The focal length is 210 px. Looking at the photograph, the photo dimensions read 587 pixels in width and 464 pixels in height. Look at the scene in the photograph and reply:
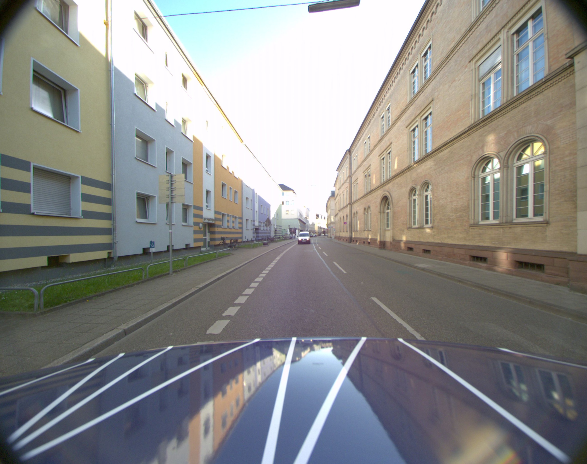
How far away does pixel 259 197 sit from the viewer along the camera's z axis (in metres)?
31.4

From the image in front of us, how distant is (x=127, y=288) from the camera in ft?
18.9

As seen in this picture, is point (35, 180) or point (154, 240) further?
point (154, 240)

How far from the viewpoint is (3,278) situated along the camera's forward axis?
198 inches

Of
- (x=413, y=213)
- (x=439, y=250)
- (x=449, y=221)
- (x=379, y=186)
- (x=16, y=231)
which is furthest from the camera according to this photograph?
(x=379, y=186)

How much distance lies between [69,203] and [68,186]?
520 millimetres

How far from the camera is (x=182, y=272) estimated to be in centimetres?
809

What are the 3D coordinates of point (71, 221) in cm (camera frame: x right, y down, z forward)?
(-694, -40, 642)

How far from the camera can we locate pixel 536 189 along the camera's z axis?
6641 millimetres

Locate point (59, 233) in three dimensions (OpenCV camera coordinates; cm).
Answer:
(-694, -3, 609)

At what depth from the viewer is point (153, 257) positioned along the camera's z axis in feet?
33.6

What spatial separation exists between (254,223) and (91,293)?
23.9m

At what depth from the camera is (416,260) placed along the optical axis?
38.6ft

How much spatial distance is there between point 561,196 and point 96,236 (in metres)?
14.4

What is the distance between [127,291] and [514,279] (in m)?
11.8

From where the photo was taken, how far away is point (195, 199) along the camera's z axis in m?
13.8

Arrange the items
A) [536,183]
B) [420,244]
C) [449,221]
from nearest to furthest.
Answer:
1. [536,183]
2. [449,221]
3. [420,244]

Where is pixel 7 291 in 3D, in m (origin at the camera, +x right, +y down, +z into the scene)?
(-7.09, 1.40, 5.09)

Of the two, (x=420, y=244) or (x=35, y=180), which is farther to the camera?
(x=420, y=244)

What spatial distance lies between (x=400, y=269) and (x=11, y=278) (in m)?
13.1

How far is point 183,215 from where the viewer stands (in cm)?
1343

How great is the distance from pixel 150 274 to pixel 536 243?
1258cm

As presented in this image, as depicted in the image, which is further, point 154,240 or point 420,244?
point 420,244
